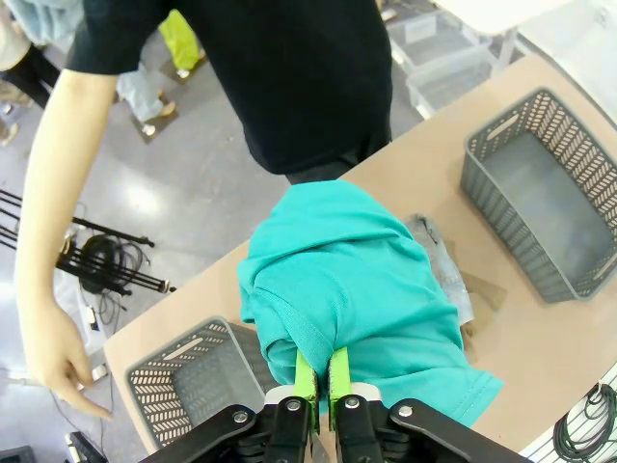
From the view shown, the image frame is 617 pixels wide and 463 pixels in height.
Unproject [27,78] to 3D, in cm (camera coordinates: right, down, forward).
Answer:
(-199.4, -110.9, 172.0)

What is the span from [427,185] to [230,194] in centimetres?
129.0

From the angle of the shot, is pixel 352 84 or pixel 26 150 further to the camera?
pixel 26 150

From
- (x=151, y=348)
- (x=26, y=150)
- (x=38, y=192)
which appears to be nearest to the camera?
(x=38, y=192)

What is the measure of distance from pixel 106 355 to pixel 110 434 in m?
1.36

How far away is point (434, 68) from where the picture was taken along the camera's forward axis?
1452mm

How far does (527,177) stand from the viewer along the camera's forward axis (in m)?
0.55

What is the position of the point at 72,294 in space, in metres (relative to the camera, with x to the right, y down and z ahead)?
(-1.393, 0.357, 1.729)

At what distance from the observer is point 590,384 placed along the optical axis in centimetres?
41.5

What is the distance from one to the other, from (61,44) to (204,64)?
1.06 meters

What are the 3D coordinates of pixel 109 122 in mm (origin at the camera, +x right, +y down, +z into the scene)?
(-1457, -827, 2195)

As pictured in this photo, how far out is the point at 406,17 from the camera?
6.019 feet

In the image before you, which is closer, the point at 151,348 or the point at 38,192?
the point at 38,192

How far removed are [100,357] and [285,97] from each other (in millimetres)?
1841

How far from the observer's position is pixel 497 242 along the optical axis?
0.53 metres

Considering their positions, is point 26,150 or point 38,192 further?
point 26,150

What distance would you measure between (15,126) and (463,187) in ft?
13.77

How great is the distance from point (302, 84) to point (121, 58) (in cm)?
27.4

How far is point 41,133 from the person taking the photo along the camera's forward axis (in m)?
0.27

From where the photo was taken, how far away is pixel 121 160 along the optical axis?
202.6cm

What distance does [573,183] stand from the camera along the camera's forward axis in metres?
0.51

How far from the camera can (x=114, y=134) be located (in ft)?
7.00

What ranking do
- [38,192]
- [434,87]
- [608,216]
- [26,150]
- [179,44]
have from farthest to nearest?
[26,150] → [179,44] → [434,87] → [608,216] → [38,192]
